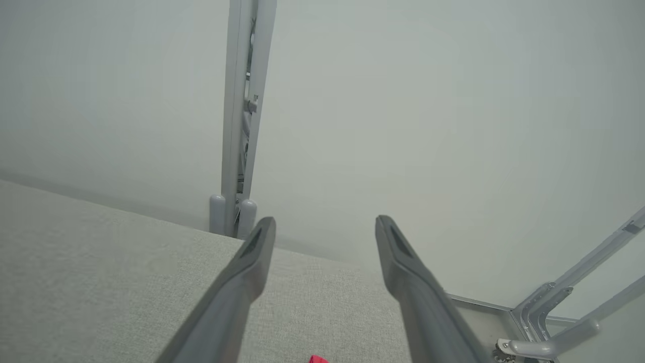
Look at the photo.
Relative to the camera, the spot at (119, 289) sits at a depth of 25.0 cm.
Measured from the camera, the spot at (161, 297) is 25.7 cm away.
The segment joining the spot at (118, 322) and the spot at (316, 306) has a length of 20.1 cm.
Looking at the spot at (67, 236) and the spot at (118, 322), what sits nearer the lens is the spot at (118, 322).
